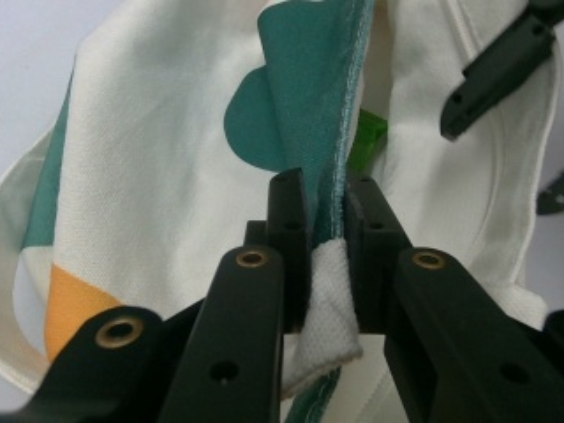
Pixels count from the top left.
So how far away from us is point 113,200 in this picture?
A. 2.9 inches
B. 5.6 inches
B.
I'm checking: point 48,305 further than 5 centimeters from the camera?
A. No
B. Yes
B.
